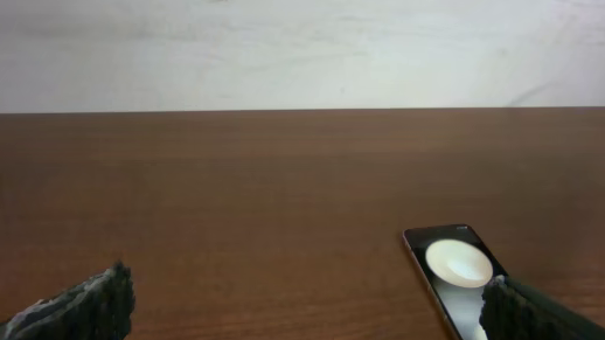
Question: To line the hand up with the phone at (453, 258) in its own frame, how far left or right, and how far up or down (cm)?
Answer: Move 12.2 cm to the right and 15.3 cm down.

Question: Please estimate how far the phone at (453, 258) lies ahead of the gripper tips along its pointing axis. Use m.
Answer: Estimated 0.191 m.

